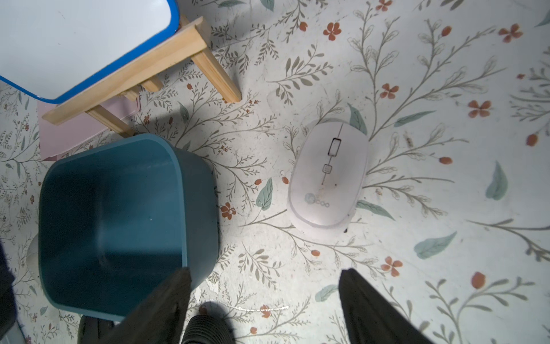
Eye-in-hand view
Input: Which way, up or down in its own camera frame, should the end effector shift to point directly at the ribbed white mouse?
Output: up
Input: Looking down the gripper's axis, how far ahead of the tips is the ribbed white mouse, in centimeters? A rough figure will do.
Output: 8
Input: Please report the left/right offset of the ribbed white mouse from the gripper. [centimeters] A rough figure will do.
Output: right 5
